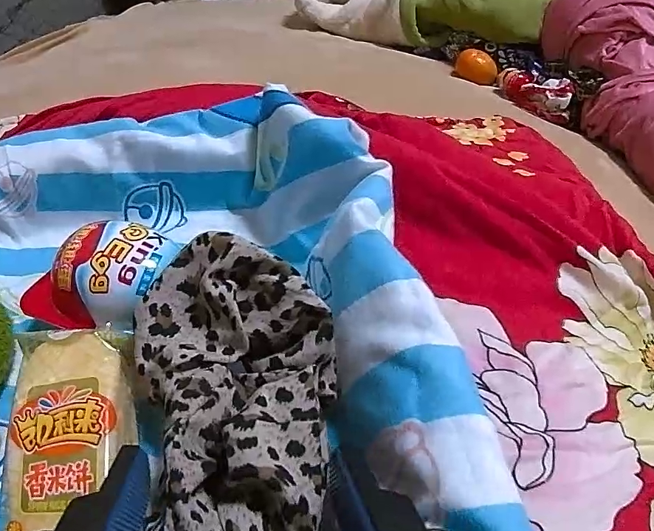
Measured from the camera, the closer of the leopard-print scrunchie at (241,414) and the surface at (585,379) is the leopard-print scrunchie at (241,414).
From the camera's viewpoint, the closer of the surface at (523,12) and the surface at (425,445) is the surface at (425,445).
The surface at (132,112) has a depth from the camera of 30.1 centimetres.
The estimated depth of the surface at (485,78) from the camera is 61.8 centimetres.
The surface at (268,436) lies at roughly 10.2 centimetres from the camera.
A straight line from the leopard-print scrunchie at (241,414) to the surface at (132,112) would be 27.4 centimetres long.
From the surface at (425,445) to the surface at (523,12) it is 71.1 centimetres.
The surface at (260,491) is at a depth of 9.6 centimetres.
